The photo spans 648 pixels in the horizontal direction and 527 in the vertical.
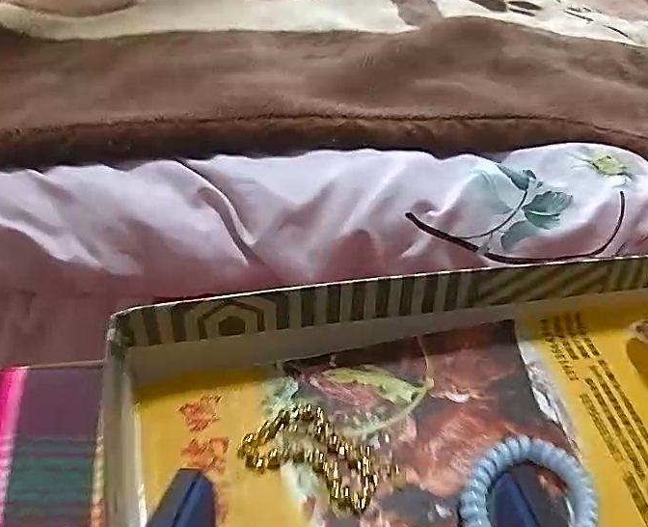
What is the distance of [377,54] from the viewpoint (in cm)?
60.1

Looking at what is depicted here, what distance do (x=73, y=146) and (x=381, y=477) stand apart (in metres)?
0.352

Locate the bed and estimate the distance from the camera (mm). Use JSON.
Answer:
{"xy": [271, 55], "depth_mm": 587}

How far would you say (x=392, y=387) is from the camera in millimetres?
232

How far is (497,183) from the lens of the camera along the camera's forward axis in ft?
1.470

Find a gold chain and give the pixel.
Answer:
(314, 460)

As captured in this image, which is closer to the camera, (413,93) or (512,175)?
(512,175)

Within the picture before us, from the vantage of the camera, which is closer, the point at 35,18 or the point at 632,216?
the point at 632,216

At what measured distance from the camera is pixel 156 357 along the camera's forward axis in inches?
8.88

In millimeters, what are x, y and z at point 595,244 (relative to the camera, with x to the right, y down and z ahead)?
(215, -18, 438)

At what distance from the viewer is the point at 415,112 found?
50.8 cm

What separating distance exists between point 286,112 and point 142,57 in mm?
196

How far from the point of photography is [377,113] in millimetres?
500

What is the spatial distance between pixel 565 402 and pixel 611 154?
1.129ft

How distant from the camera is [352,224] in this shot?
416 mm

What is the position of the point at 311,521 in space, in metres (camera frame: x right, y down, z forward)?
(-0.005, 0.087, 0.188)

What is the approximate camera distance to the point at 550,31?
78.6cm

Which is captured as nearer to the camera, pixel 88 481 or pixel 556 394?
pixel 88 481

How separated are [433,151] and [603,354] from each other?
0.271 meters
